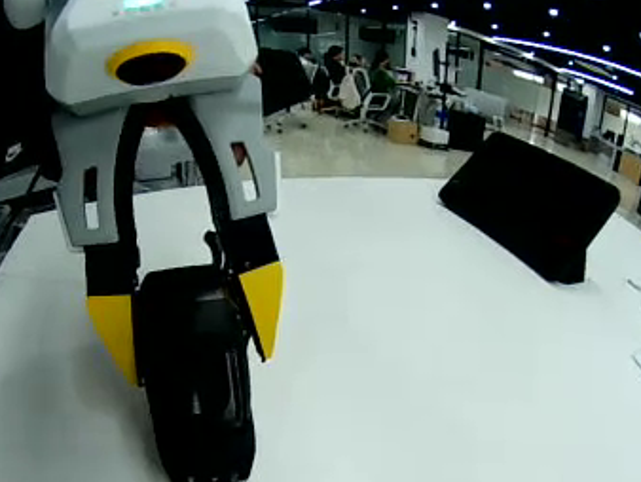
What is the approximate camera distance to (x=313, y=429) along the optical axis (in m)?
0.196

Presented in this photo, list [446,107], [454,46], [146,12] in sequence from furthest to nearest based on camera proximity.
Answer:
1. [454,46]
2. [446,107]
3. [146,12]

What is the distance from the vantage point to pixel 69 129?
5.52 inches

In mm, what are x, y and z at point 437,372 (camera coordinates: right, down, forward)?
(80, 81, 248)

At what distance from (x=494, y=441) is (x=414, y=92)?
5263mm

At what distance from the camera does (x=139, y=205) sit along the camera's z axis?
1.539 feet

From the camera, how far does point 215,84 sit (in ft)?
0.488

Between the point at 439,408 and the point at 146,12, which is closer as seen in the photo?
the point at 146,12

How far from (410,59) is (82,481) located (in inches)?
260.93

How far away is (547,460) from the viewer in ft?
0.619

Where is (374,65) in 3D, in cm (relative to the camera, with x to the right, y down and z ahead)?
(91.5, -264.6, 564.7)

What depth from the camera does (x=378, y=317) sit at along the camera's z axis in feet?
0.970

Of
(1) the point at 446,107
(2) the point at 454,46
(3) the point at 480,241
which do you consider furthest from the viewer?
(2) the point at 454,46

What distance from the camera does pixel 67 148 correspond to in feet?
0.464

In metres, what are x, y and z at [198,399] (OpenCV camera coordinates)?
(-0.046, 0.060, 0.140)

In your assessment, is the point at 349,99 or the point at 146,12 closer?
the point at 146,12

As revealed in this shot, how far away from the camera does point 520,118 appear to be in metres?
5.543

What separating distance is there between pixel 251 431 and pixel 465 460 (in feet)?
0.397

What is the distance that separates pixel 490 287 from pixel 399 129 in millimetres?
4676

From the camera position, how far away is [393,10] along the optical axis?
579.3 cm

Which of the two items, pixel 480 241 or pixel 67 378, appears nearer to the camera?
pixel 67 378

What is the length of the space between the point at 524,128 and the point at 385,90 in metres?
2.302

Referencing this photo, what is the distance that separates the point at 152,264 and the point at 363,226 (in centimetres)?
22.9
